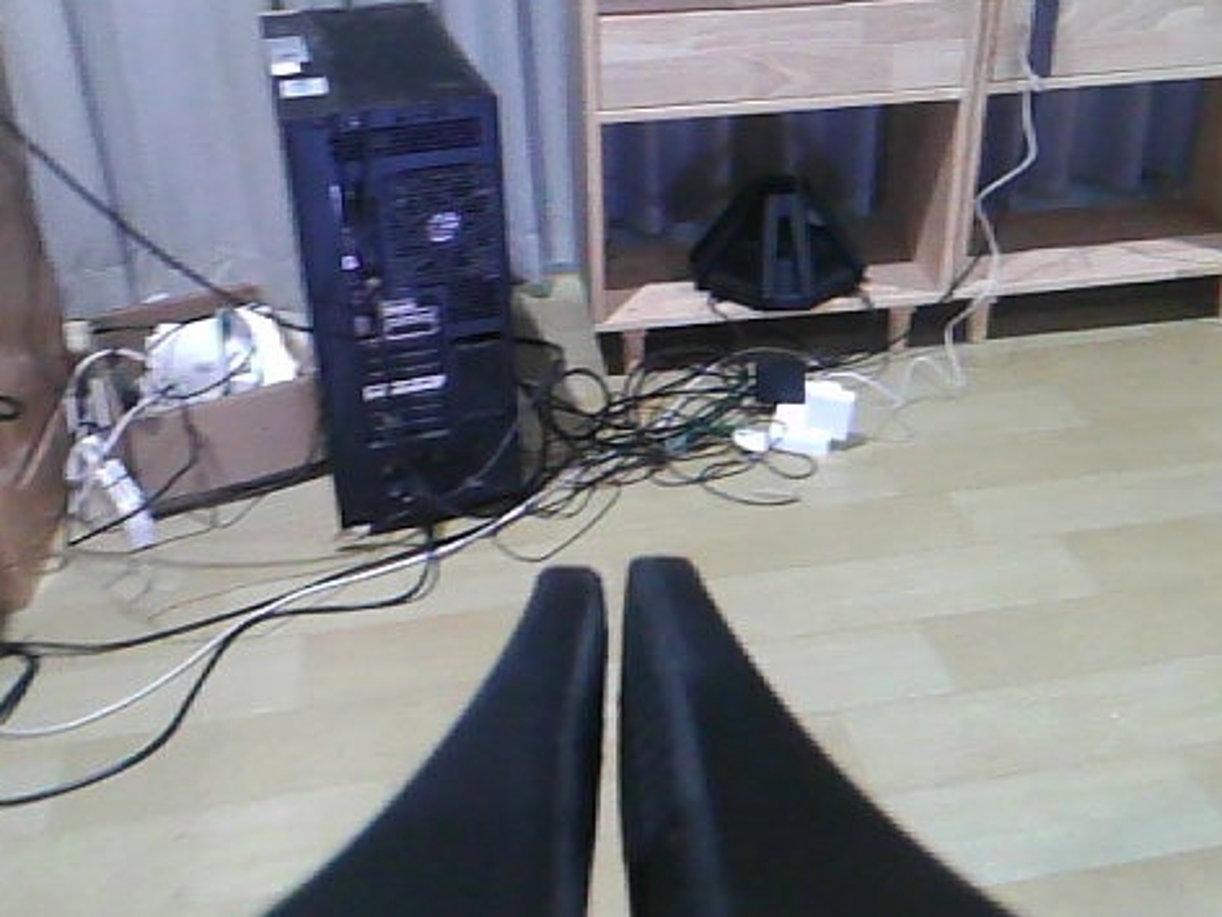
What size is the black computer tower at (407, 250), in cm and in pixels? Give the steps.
True span ≈ 73.4 cm
Edge pixels: (370, 9), (449, 515)
Span in pixels = √((449 − 370)² + (515 − 9)²) = 512 px
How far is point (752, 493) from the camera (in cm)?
177.9
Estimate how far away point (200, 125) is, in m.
2.136
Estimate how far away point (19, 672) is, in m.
1.487
